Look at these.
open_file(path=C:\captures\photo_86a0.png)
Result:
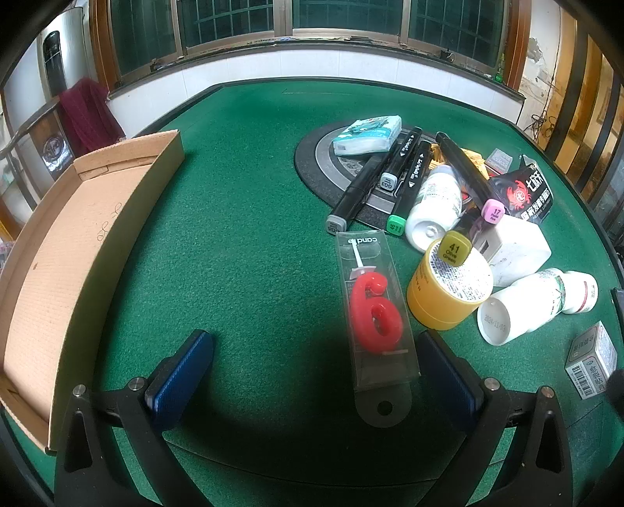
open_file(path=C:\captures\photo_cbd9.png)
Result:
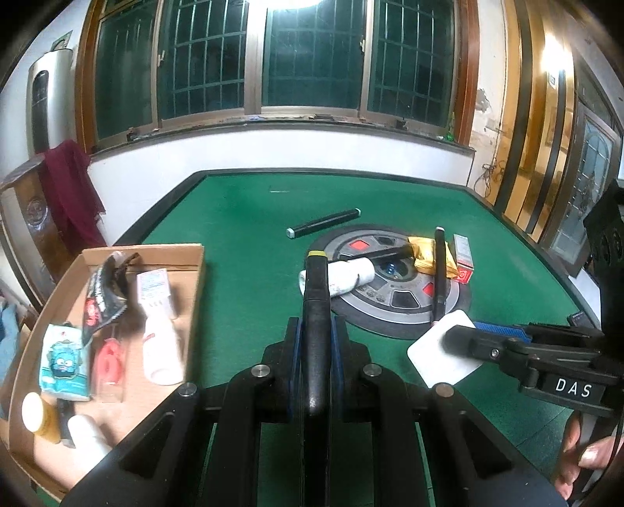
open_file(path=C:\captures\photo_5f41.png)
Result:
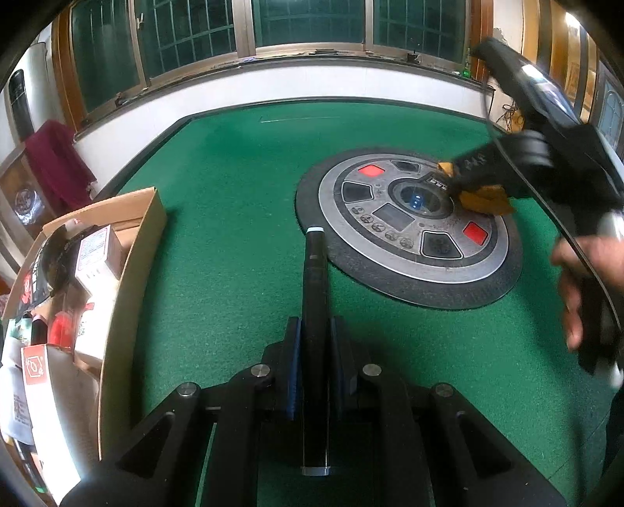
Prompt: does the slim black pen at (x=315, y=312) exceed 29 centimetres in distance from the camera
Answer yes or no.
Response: No.

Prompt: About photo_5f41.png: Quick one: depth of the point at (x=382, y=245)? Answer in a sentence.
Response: The distance from the camera to the point at (x=382, y=245) is 16.9 centimetres.

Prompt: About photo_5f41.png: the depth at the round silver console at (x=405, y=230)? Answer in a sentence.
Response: From where the picture was taken, the round silver console at (x=405, y=230) is about 17.8 centimetres away.

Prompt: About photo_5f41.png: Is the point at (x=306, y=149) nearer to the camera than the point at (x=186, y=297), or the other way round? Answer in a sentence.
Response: The nearer to the camera, of the point at (x=186, y=297) and the point at (x=306, y=149), is the point at (x=186, y=297).

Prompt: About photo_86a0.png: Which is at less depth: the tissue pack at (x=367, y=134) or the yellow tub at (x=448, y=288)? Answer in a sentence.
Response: Between the tissue pack at (x=367, y=134) and the yellow tub at (x=448, y=288), the one that comes first in depth is the yellow tub.

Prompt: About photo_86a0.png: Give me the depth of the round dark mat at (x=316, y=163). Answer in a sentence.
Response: Relative to the camera, the round dark mat at (x=316, y=163) sits at a depth of 20.6 centimetres.

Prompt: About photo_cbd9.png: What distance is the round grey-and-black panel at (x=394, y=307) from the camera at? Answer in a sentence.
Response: Looking through the camera, the round grey-and-black panel at (x=394, y=307) is about 24.0 centimetres away.

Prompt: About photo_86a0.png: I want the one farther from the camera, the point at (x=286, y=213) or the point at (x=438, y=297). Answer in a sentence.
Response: Out of the point at (x=286, y=213) and the point at (x=438, y=297), the one further from the camera is the point at (x=286, y=213).

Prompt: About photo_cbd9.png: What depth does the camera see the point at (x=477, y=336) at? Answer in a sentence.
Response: The depth of the point at (x=477, y=336) is 11.5 centimetres.

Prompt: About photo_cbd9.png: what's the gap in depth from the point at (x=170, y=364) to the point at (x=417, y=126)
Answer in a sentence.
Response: From the viewpoint, the point at (x=417, y=126) is farther than the point at (x=170, y=364) by approximately 95.6 centimetres.

